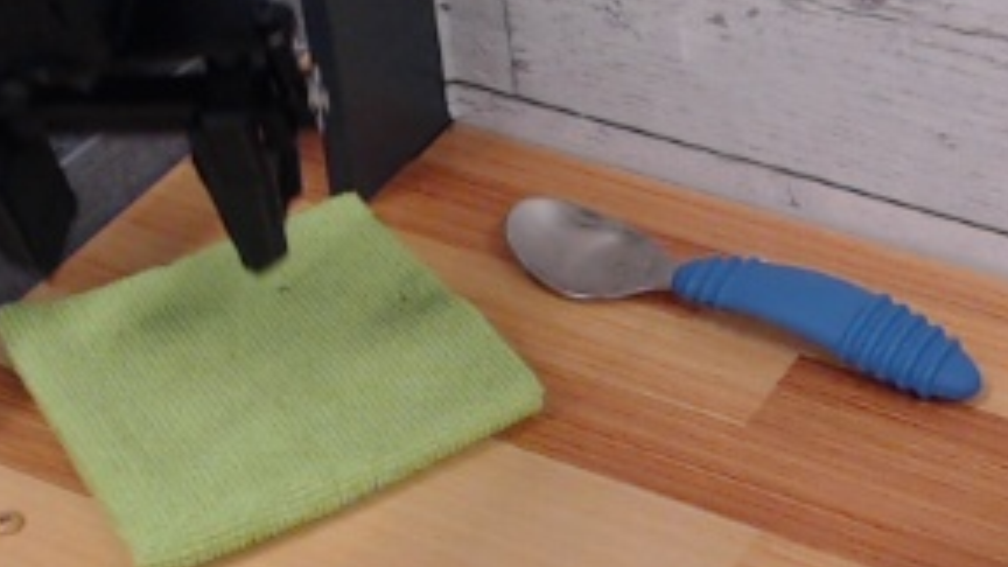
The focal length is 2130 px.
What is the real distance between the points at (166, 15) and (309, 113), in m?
0.036
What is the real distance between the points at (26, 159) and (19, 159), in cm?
0.4
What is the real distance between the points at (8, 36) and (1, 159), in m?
0.047
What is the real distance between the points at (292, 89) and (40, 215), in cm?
8.1
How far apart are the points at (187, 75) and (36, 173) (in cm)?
5.6
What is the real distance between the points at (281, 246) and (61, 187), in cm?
6.4
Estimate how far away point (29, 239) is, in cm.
49.7
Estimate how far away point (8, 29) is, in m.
0.441
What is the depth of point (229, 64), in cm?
45.9
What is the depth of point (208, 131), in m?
0.458
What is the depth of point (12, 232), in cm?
49.2
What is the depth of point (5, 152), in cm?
48.5
